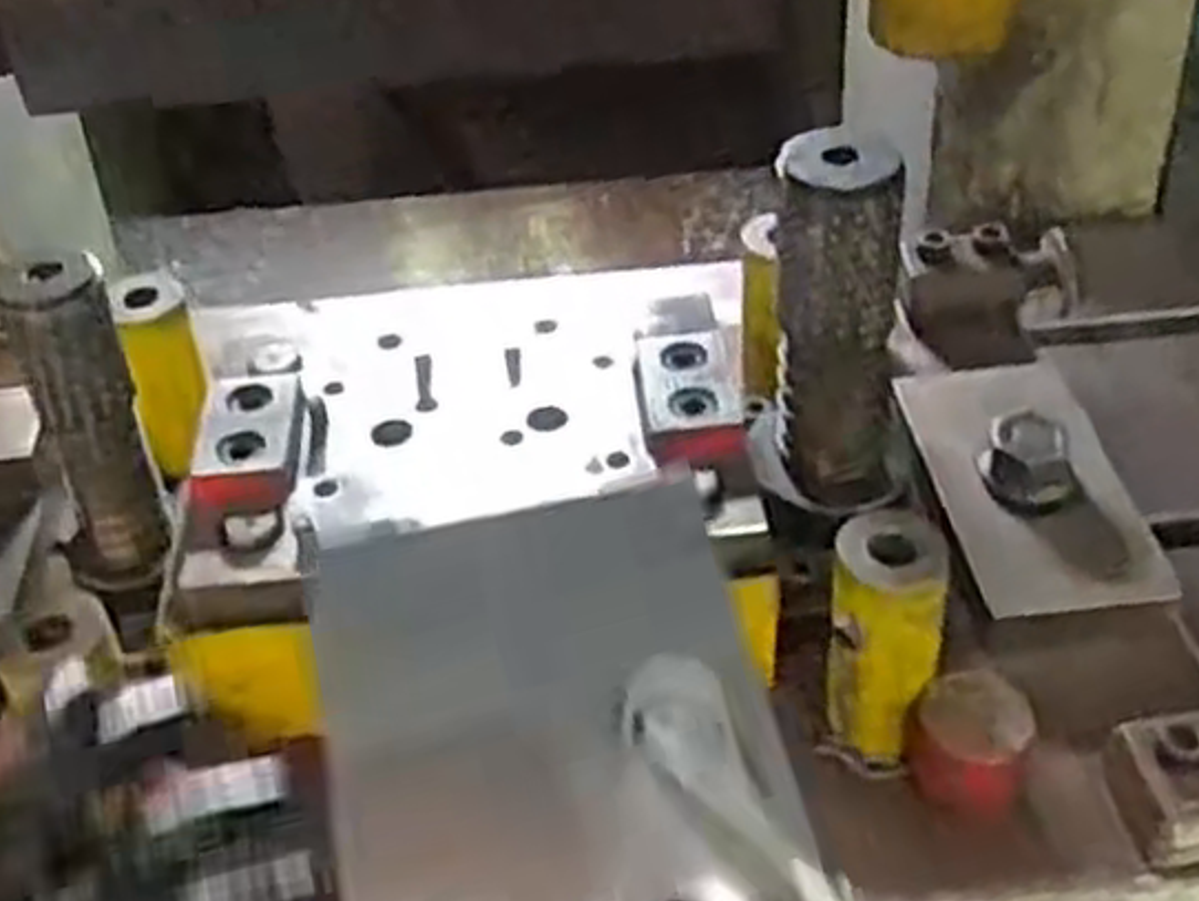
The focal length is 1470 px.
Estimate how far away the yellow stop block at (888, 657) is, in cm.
54.3
